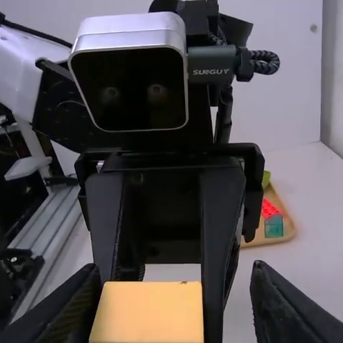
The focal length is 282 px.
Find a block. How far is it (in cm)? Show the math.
Location: (147, 311)
Edge pixels: (96, 311), (202, 311)
Size in pixels = 202 - 96 = 106 px
Real size ≈ 3.1 cm
Depth = focal length × real size / size in pixels = 282 × 3.1 / 106 = 8.2 cm
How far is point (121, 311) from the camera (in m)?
0.082
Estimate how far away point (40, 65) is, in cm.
19.9
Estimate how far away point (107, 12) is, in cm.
67.7
